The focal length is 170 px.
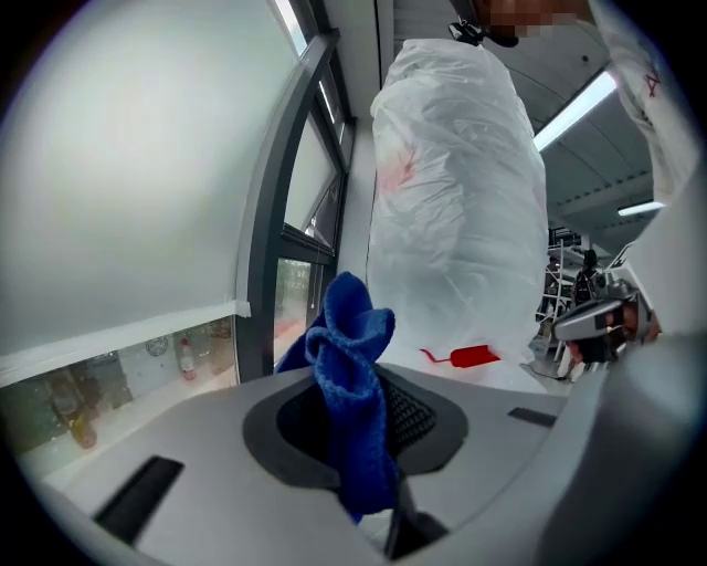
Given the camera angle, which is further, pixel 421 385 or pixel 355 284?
pixel 355 284

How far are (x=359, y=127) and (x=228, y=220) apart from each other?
174.8cm

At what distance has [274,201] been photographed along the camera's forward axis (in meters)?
0.488

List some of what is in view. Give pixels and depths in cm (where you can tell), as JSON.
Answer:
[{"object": "red tap", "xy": [470, 356], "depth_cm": 15.1}, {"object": "bunched blue cloth", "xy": [354, 387]}, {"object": "bottle", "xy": [187, 360]}]

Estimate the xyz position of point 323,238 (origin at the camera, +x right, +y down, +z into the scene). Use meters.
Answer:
(-0.260, -0.376, 1.383)

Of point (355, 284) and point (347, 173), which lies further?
point (347, 173)

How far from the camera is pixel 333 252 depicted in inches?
53.01

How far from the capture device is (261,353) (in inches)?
20.17

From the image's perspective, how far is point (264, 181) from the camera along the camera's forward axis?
0.481 metres

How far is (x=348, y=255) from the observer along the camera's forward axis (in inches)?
56.41

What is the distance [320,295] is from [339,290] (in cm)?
134.3

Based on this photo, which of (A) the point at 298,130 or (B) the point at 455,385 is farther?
(A) the point at 298,130

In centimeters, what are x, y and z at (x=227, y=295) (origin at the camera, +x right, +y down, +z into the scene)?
(-42.7, 4.6, 48.3)

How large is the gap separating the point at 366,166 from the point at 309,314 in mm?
1466

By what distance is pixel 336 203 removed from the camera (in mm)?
1354

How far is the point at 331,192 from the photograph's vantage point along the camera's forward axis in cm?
135.5

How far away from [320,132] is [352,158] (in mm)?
626

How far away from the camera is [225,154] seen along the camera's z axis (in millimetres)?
349
